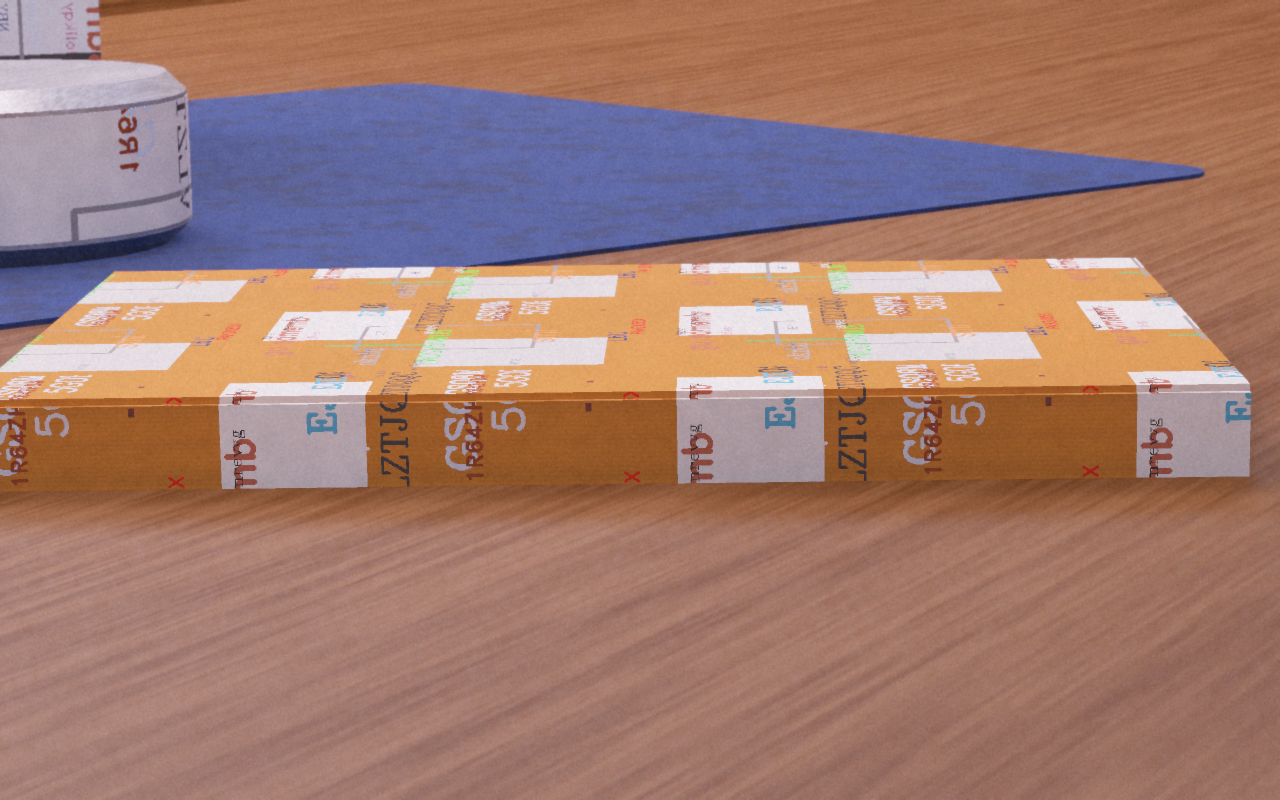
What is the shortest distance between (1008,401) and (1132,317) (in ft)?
0.203

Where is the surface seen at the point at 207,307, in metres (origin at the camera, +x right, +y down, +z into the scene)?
(-0.069, -0.015, 0.522)

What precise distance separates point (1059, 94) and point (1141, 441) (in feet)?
1.790

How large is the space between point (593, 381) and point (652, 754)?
0.445ft

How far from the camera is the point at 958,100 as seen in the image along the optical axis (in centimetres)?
96.4

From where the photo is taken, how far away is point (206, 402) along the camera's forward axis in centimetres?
44.5

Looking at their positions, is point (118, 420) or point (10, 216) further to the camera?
point (10, 216)

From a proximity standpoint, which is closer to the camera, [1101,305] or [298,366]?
[298,366]

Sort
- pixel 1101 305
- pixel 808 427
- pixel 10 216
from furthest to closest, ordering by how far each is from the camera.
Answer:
1. pixel 10 216
2. pixel 1101 305
3. pixel 808 427

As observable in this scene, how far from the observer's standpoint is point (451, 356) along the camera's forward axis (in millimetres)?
473

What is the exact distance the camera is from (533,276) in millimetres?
549

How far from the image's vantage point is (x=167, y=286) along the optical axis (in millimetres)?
545

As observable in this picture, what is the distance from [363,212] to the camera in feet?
2.379

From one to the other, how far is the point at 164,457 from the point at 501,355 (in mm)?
54

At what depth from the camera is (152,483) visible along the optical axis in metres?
0.447

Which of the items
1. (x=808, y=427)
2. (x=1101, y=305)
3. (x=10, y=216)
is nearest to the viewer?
(x=808, y=427)

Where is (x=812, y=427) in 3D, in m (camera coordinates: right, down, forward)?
(0.023, 0.004, 0.443)

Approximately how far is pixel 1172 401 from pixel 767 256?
0.220 meters

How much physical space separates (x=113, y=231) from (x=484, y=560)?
0.272 m

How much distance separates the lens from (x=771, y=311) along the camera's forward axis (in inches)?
20.03

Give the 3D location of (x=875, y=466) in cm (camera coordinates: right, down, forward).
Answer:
(3.2, 0.9, 44.4)

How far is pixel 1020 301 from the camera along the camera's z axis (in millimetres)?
514

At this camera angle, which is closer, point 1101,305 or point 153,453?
point 153,453
